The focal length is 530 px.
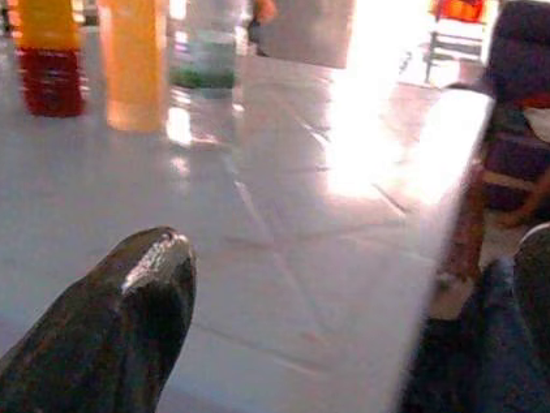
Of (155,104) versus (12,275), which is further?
(155,104)

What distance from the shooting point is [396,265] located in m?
0.280

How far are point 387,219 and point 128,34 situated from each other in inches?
10.63

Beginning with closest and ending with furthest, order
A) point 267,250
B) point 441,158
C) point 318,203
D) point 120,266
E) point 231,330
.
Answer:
point 120,266 → point 231,330 → point 267,250 → point 318,203 → point 441,158

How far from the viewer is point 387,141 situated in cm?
50.9

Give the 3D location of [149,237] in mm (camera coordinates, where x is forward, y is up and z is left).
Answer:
(96, -6, 22)

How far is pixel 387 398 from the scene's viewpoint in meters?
0.188

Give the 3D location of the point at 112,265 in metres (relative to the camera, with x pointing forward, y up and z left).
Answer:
(0.083, -0.009, 0.025)

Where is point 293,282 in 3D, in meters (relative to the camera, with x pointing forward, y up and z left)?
(0.260, -0.038, -0.009)

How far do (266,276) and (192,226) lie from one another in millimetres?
71

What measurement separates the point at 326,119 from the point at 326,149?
0.356ft

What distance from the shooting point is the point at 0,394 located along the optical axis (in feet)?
0.195

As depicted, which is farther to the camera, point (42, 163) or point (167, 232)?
point (42, 163)

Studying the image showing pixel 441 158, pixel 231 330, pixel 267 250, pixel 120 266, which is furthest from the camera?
pixel 441 158

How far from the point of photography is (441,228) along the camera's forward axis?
1.076 ft

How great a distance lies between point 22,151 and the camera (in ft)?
1.360

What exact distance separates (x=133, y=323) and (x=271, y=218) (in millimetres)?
256

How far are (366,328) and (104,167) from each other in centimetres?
24.9

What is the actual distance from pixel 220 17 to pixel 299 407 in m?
0.321

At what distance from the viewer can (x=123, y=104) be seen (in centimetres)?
47.4

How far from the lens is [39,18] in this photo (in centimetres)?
47.2

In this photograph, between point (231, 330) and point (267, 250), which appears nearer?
point (231, 330)

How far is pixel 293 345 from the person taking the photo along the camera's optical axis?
0.702 ft
